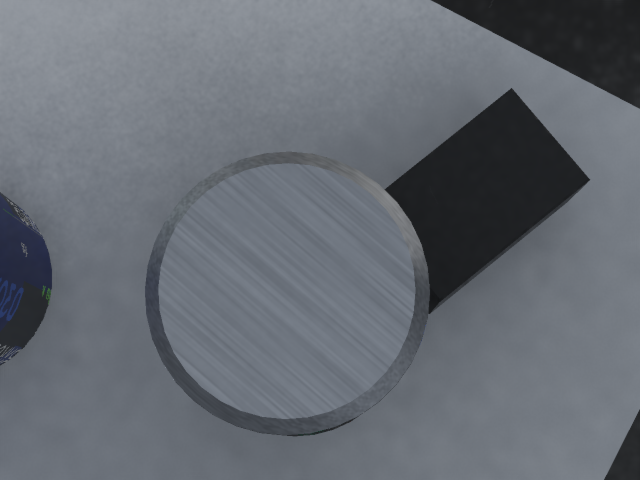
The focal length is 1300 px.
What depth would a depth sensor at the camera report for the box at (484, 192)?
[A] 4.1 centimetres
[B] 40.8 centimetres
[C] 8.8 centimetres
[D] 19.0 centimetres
[B] 40.8 centimetres

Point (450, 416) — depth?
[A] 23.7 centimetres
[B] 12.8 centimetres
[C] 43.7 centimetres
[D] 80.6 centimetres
[C] 43.7 centimetres

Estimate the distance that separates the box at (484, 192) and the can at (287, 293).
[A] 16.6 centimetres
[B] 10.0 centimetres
[B] 10.0 centimetres

